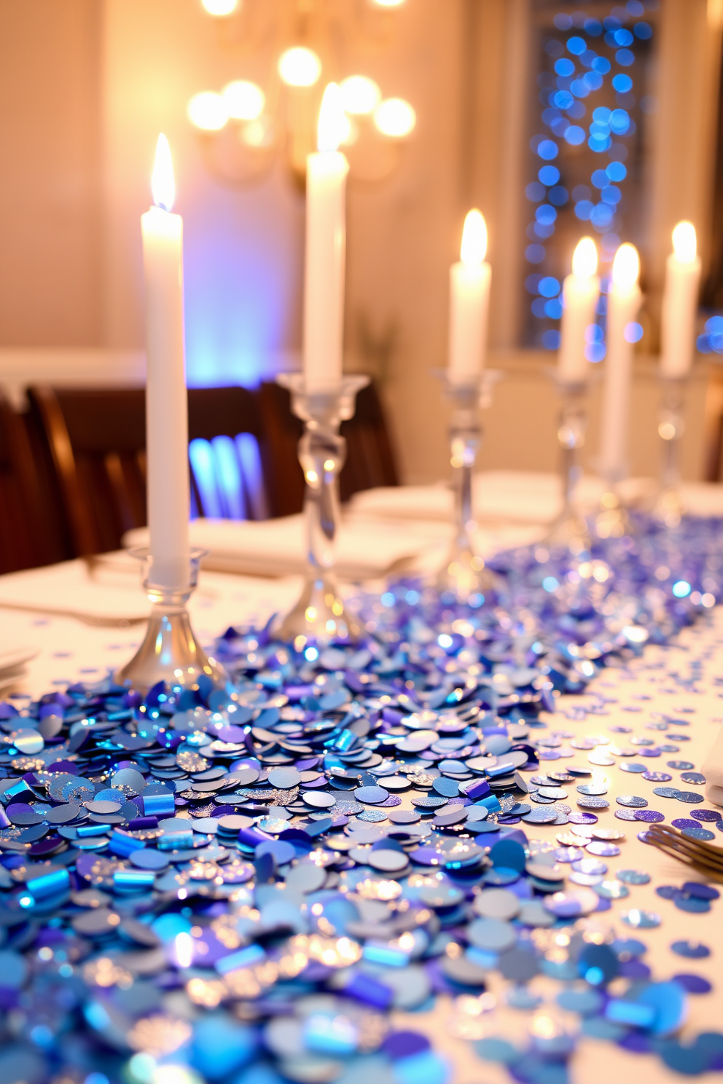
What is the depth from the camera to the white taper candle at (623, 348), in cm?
150.2
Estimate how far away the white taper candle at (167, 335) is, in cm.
69.5
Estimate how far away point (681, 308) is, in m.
1.53
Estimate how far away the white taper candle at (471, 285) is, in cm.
105.7
